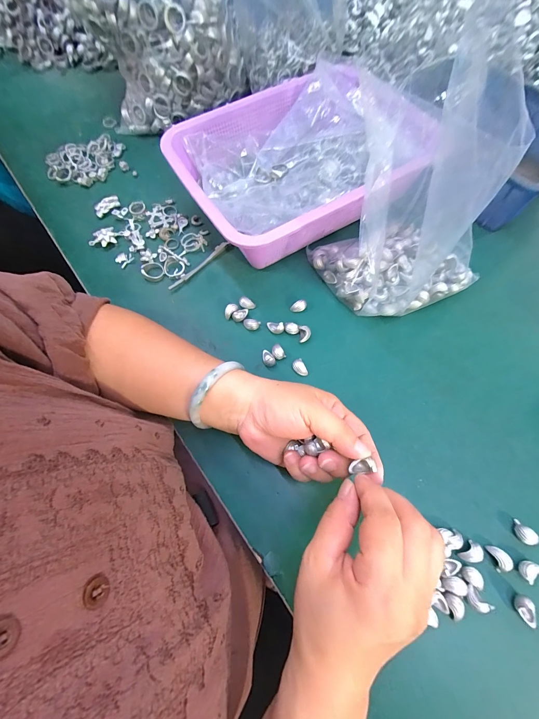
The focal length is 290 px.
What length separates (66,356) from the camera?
0.737ft

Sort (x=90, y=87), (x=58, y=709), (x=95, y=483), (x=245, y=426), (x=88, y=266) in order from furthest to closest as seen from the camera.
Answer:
(x=90, y=87), (x=88, y=266), (x=245, y=426), (x=95, y=483), (x=58, y=709)

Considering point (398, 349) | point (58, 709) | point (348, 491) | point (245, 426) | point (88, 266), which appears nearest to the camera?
point (58, 709)

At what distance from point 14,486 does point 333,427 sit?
18.4cm

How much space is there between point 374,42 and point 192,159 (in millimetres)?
474

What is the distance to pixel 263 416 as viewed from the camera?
8.98 inches

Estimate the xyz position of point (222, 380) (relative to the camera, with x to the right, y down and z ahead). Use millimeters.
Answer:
(-40, 18, 246)

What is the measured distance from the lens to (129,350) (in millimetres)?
254

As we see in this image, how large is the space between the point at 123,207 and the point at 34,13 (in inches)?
19.52

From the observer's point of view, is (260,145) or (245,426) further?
(260,145)

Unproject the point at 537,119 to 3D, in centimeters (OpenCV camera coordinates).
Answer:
(37.1, -33.3, 40.4)

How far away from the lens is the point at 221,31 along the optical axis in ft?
1.305

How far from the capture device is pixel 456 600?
9.19 inches

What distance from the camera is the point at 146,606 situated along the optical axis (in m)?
0.159

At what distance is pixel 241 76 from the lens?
451mm

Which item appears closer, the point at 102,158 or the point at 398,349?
the point at 398,349

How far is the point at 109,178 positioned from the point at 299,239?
0.317 meters

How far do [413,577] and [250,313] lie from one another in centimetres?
27.7

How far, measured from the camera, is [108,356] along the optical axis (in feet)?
0.828

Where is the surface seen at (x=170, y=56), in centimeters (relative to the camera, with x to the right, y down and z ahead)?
(-12.9, -39.4, 37.9)

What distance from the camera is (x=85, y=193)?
425mm

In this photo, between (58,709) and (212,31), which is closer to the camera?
(58,709)

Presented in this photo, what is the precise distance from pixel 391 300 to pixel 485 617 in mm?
297
